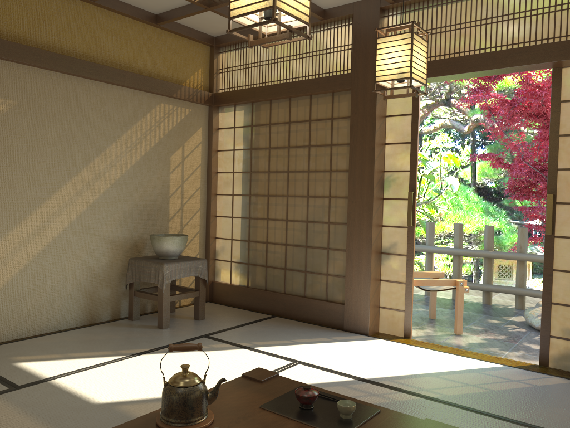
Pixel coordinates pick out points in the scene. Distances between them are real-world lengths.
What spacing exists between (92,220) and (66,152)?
2.13 ft

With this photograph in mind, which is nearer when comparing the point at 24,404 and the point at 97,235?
the point at 24,404

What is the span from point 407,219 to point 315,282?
110 cm

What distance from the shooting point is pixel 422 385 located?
323 centimetres

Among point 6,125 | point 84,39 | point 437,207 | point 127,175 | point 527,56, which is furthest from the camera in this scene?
point 437,207

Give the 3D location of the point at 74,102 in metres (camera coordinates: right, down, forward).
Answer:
(-1.85, -0.98, 4.34)

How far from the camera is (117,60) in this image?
467 cm

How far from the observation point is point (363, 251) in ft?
14.5

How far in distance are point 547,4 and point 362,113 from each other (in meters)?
1.60

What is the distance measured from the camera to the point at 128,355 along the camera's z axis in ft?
12.0

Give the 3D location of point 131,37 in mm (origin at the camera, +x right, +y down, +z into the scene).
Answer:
(-1489, -1704, 4776)

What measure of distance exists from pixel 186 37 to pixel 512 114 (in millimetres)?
4025

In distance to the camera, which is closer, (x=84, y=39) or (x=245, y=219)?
(x=84, y=39)

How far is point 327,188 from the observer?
477cm

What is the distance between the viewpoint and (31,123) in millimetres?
4060

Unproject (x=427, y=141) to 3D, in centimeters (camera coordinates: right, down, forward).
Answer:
(289, -147, 1004)

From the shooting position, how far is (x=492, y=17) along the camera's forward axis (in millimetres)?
3830

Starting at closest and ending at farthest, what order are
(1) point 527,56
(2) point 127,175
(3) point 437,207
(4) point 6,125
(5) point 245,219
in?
(1) point 527,56, (4) point 6,125, (2) point 127,175, (5) point 245,219, (3) point 437,207

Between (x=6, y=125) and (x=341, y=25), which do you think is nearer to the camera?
(x=6, y=125)

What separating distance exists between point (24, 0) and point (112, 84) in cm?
96

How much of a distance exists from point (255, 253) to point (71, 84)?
7.95 feet

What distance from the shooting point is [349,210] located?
451 centimetres

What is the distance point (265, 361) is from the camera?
11.9ft
